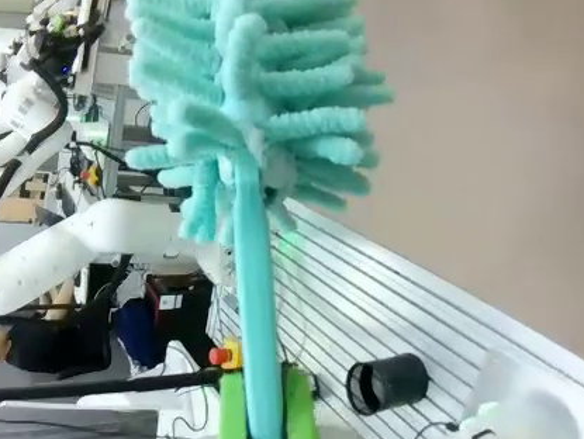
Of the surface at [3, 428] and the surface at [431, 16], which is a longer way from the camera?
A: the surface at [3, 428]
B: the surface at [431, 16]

A

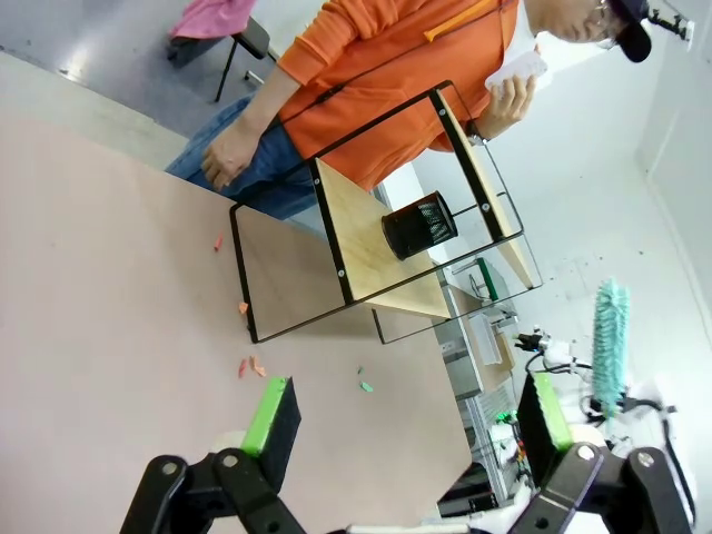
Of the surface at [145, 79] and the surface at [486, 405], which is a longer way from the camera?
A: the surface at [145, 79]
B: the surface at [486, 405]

B

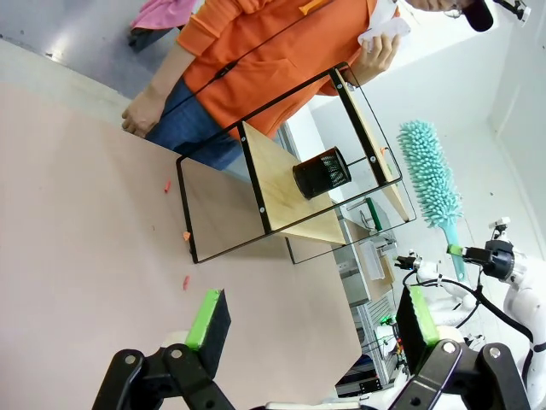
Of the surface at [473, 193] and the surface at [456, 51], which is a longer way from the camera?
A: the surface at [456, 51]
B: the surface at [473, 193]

B

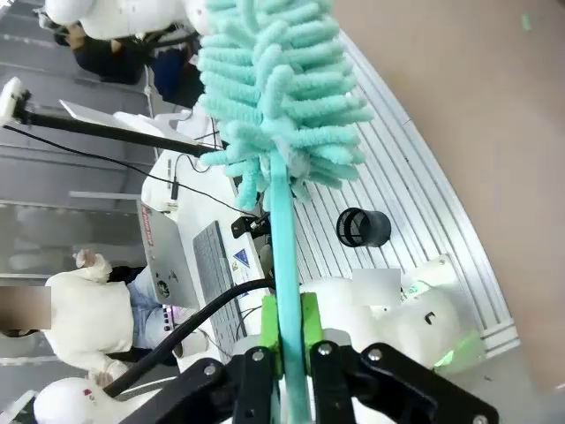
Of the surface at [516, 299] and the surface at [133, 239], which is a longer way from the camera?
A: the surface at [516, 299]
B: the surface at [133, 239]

B

